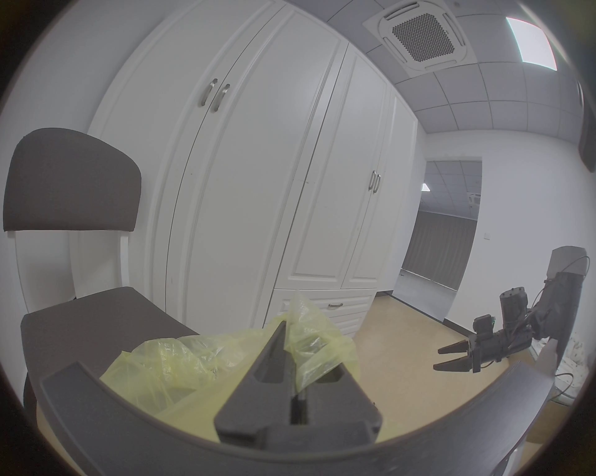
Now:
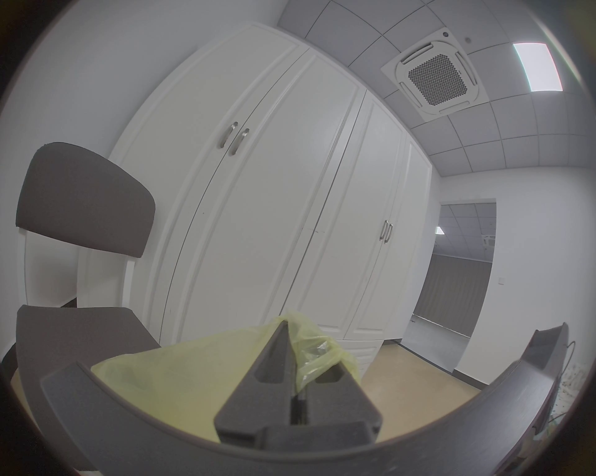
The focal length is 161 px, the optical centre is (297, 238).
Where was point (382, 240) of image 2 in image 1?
[371, 190]
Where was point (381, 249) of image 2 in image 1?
[370, 199]
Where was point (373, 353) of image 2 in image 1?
[369, 302]
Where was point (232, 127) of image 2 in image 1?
[211, 85]
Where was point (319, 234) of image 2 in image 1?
[309, 185]
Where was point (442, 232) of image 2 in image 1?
[428, 189]
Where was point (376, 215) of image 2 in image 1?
[364, 166]
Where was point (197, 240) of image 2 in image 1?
[189, 203]
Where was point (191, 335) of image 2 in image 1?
[196, 302]
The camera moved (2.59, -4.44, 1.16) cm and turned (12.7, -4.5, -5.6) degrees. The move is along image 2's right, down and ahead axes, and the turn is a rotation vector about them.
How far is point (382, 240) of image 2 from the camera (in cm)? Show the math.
Same point in image 1: (371, 190)
Lens distortion: small
With the camera's turn undone = (371, 190) rotated by (-12.7, 4.5, 5.6) degrees = (387, 234)
Disparity in y = 234 - 240 = -6 px, too small to triangulate
Depth by eye: about 76.5 cm
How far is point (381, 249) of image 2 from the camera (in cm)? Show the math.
Same point in image 1: (370, 199)
Lens distortion: small
With the camera's turn undone = (370, 199) rotated by (-12.7, 4.5, 5.6) degrees = (386, 243)
Disparity in y = 243 - 249 = -6 px, too small to triangulate
Depth by eye: about 76.9 cm
